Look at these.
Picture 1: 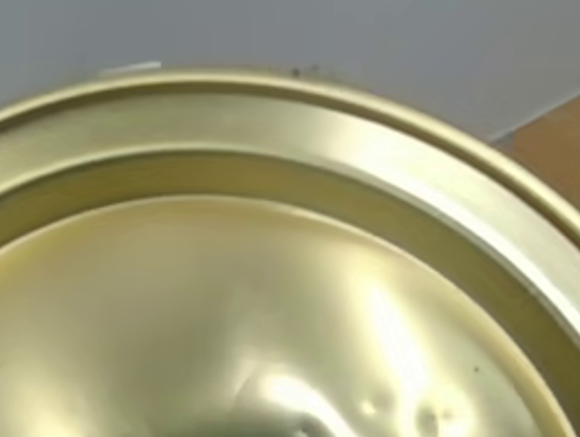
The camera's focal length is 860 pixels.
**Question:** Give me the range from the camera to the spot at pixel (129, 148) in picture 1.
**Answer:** 5.5 in.

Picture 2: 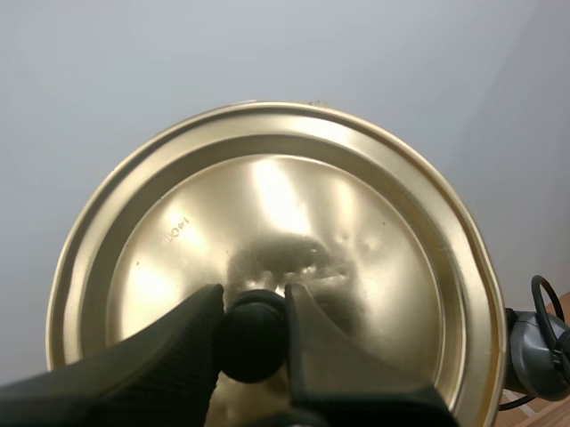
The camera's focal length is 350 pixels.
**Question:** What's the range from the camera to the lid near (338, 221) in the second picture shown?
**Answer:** 5.6 in.

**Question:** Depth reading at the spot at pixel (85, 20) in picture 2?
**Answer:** 13.1 in.

